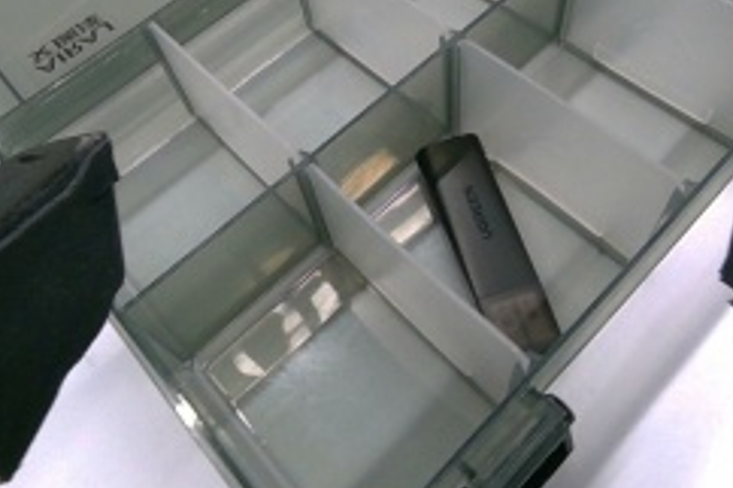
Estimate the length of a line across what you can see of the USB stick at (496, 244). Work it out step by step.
Physical size ≈ 1.6 cm
Endpoints: (460, 260), (518, 235)
Apparent size = √((518 − 460)² + (260 − 235)²) = 63 px
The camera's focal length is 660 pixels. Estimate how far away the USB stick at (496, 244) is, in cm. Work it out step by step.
Depth = focal length × physical size ÷ apparent size = 660 × 1.6 ÷ 63 = 16.8 cm
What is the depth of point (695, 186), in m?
0.130
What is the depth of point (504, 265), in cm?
16.0
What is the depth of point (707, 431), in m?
0.144
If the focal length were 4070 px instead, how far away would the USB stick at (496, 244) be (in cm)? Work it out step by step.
Depth = focal length × physical size ÷ apparent size = 4070 × 1.6 ÷ 63 = 103.4 cm
